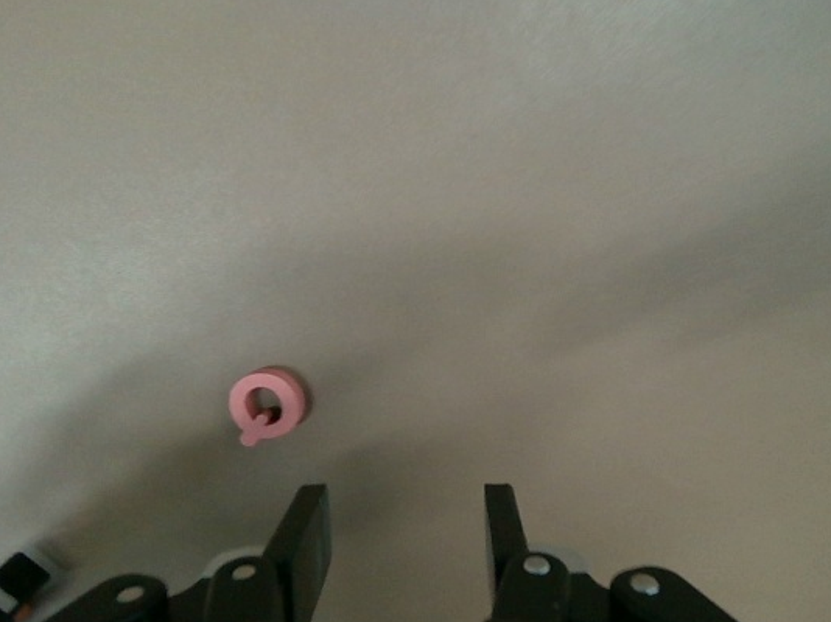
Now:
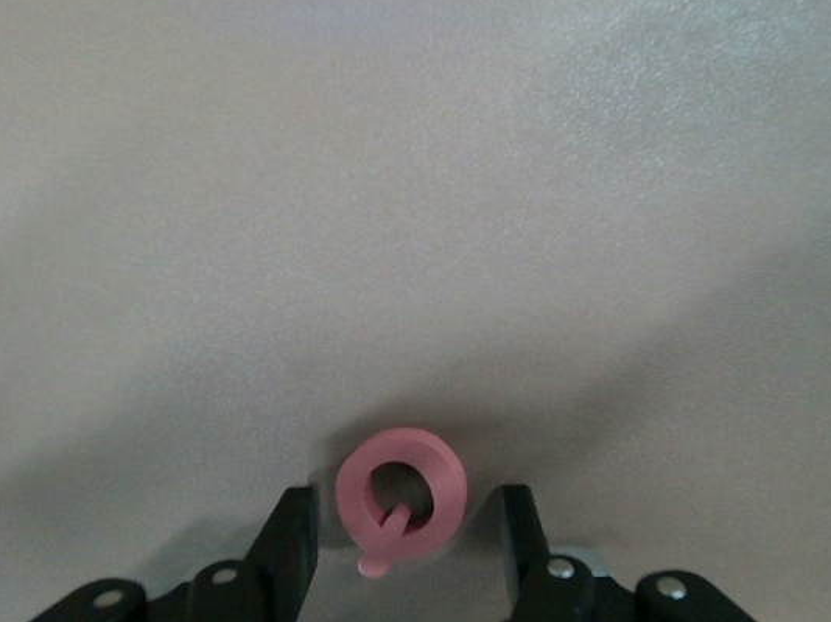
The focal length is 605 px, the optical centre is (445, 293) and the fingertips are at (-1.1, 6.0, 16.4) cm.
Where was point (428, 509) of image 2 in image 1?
[281, 413]
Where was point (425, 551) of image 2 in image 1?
[278, 432]
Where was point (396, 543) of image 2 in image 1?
[262, 429]
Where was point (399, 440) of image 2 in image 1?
[263, 376]
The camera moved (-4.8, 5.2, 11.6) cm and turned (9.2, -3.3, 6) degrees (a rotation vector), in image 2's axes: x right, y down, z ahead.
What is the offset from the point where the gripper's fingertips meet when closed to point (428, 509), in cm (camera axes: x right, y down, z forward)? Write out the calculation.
Same point in image 1: (281, 413)
Lens distortion: small
Corrected for the turn = (281, 413) rotated by (-9.2, 3.3, -6) degrees = (330, 531)
Shift in x = 330 − 428 = -98 px
Pixels from centre = 330 − 445 = -115 px
Depth = (focal length × move right − pixels from centre × move ahead) ÷ shift = (605 × (-4.8) − (-115) × 11.6) ÷ (-98) = (-2904 − (-1334)) ÷ (-98) = -1570 ÷ (-98) = 16.0 cm
Right of the camera = (x − centre x) × depth ÷ focal length = (428 − 445) × 16.0 ÷ 605 = -0.4 cm
Down from the camera = (y − centre y) × depth ÷ focal length = (509 − 293) × 16.0 ÷ 605 = 5.7 cm
Offset = (right, down, depth) − fingertips = (-0.4, 5.7, 16.0) − (-1.1, 6.0, 16.4) = (0.7, -0.3, -0.4) cm
If I closed now, would that point be between the fingertips? yes
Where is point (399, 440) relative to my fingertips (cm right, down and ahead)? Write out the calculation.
Same point in image 1: (263, 376)
Lens distortion: small
Corrected for the turn = (263, 376) rotated by (-9.2, 3.3, -6) degrees = (309, 493)
Shift in x = 309 − 399 = -90 px
Pixels from centre = 309 − 445 = -136 px
Depth = (focal length × move right − pixels from centre × move ahead) ÷ shift = (605 × (-4.8) − (-136) × 11.6) ÷ (-90) = (-2904 − (-1577.6)) ÷ (-90) = -1326.4 ÷ (-90) = 14.7 cm
Right of the camera = (x − centre x) × depth ÷ focal length = (399 − 445) × 14.7 ÷ 605 = -1.1 cm
Down from the camera = (y − centre y) × depth ÷ focal length = (440 − 293) × 14.7 ÷ 605 = 3.6 cm
Offset = (right, down, depth) − fingertips = (-1.1, 3.6, 14.7) − (-1.1, 6.0, 16.4) = (0.0, -2.4, -1.7) cm
If I closed now, would that point be between the fingertips? no
